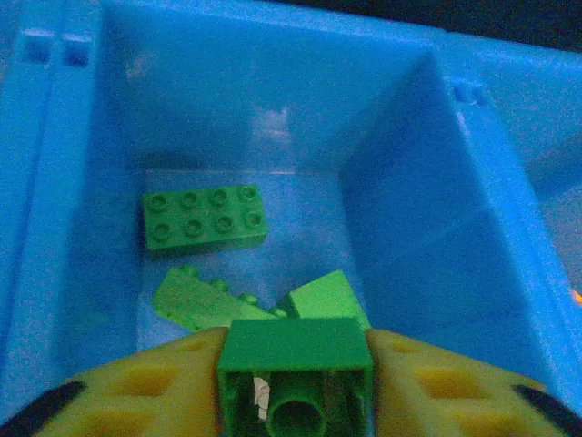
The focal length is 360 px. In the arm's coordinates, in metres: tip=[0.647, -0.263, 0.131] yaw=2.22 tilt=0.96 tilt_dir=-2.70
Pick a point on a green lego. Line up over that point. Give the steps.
Green lego: at (296, 344)
Going straight down, the gripper lands at: (295, 348)
Offset right in the image ≈ -0.004 m
Offset up in the image ≈ -0.001 m
Image right, in the arm's axes = (cos(yaw), sin(yaw)) = (cos(2.22), sin(2.22)) = (-0.605, 0.797)
Image up, in the arm's axes = (-sin(yaw), cos(yaw)) = (-0.797, -0.605)
Move = offset right × image right + offset up × image up = -0.004 × (-0.605, 0.797) + (-0.001) × (-0.797, -0.605) = (0.003, -0.003) m
New position = tip + move = (0.647, -0.263) + (0.003, -0.003) = (0.650, -0.266) m
Length of the move = √(0.003² + (-0.003)²) = 0.004 m
Already lined up (within 0.02 m)? 0.004 < 0.02, so yes
